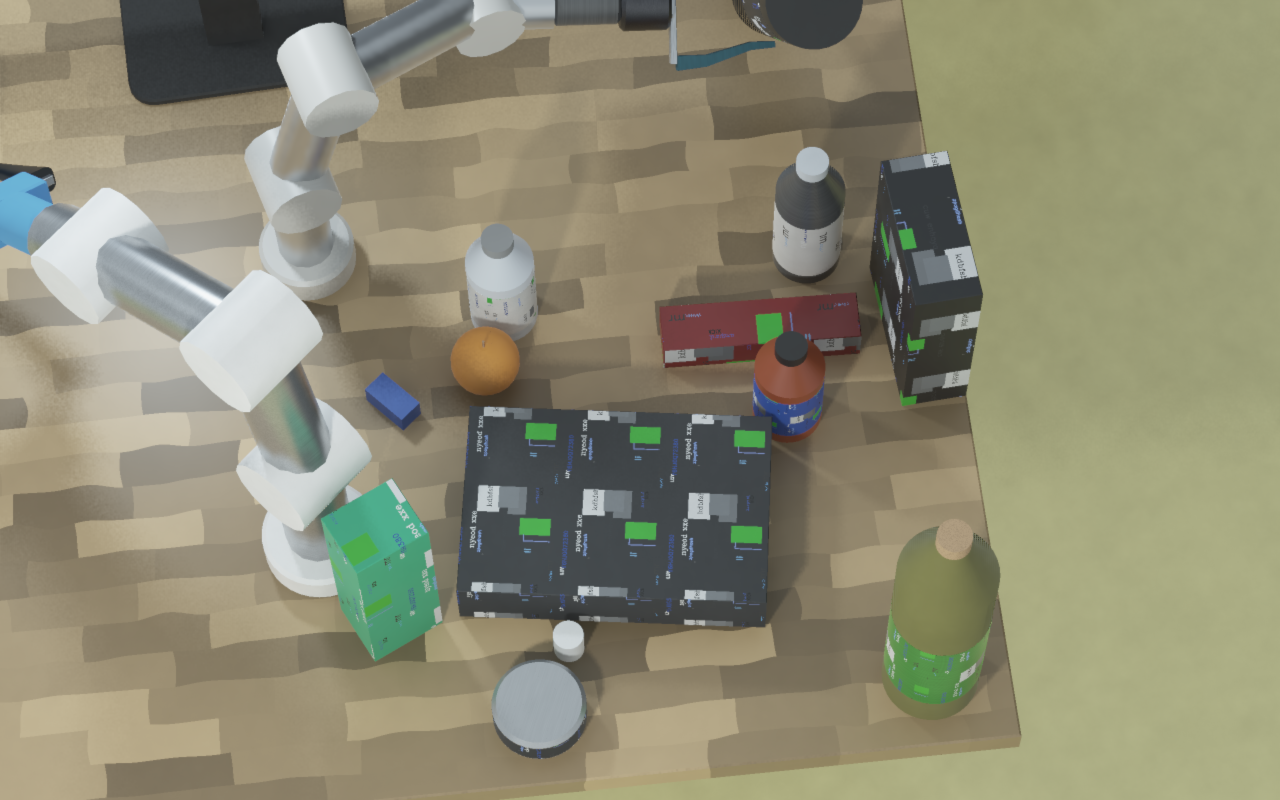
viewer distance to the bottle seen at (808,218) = 3.21 metres
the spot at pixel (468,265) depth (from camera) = 3.21 metres
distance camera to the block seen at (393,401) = 3.25 metres
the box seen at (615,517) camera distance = 3.15 metres
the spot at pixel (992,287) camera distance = 4.38 metres
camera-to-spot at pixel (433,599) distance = 3.12 metres
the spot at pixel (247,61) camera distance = 3.43 metres
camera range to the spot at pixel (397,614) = 3.10 metres
